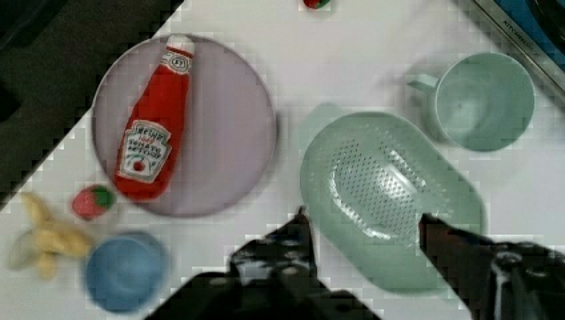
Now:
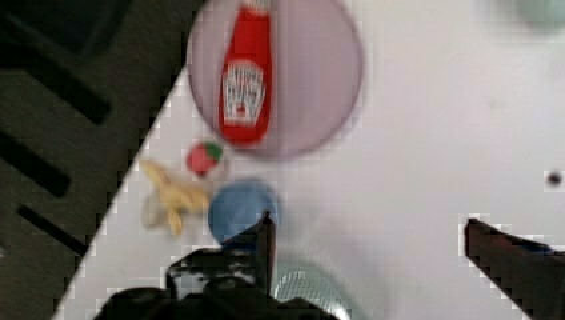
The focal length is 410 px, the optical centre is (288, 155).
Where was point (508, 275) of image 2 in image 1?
on the gripper
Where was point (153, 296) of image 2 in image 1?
on the gripper
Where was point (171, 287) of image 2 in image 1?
on the gripper
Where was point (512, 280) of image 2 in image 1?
on the gripper
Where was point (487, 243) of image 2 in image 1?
on the gripper
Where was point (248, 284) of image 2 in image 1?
on the gripper
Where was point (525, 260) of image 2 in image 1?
on the gripper
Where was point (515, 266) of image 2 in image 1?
on the gripper
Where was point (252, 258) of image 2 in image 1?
on the gripper
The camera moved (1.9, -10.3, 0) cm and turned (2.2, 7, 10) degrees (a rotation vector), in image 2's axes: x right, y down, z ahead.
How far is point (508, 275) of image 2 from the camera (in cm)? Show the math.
In image 1: it moves with the camera, so can't triangulate
Depth ≈ 14.1 cm
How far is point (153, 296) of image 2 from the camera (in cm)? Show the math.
In image 1: it moves with the camera, so can't triangulate
Depth ≈ 9.6 cm
